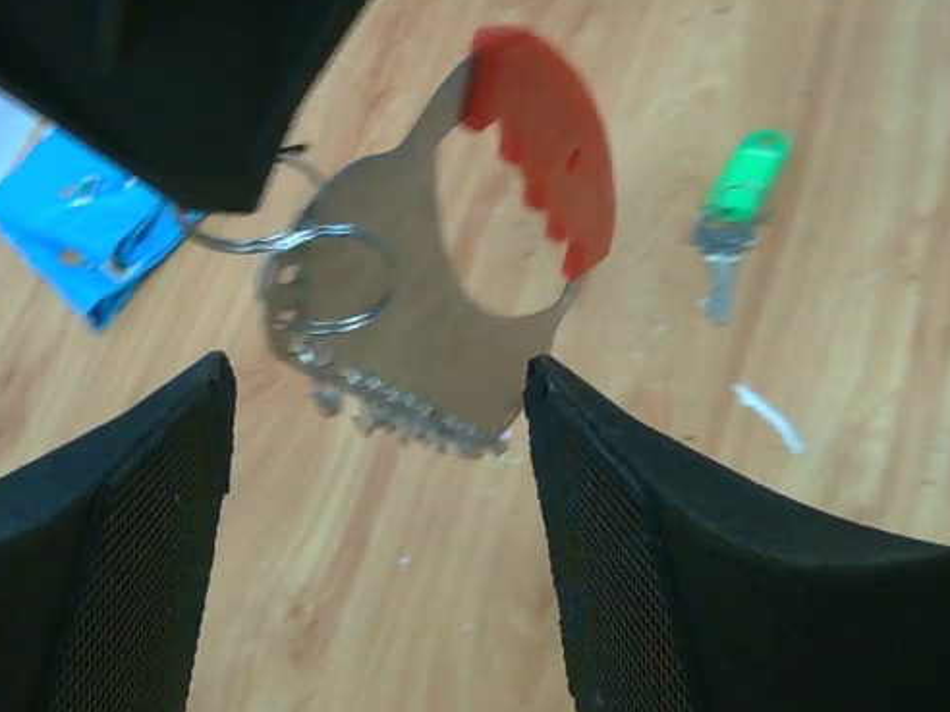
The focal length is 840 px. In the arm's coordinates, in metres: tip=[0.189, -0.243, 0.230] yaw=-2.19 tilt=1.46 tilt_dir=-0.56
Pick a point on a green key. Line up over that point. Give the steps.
Green key: pixel (736, 203)
Going straight down, the gripper lands at: (375, 364)
Gap right in the picture ≈ 0.054 m
Gap up in the picture ≈ 0.149 m
Picture right, in the arm's axes = (cos(yaw), sin(yaw)) = (cos(-2.19), sin(-2.19)) = (-0.580, -0.814)
Picture up, in the arm's axes = (-sin(yaw), cos(yaw)) = (0.814, -0.580)
Move = gap right × picture right + gap up × picture up = 0.054 × (-0.580, -0.814) + 0.149 × (0.814, -0.580) = (0.090, -0.130) m
Target = tip + move = (0.189, -0.243) + (0.090, -0.130) = (0.279, -0.373) m
Length of the move = √(0.090² + (-0.130)²) = 0.158 m
Lined up to begin with (within 0.02 m)? 0.158 ≥ 0.02, so no
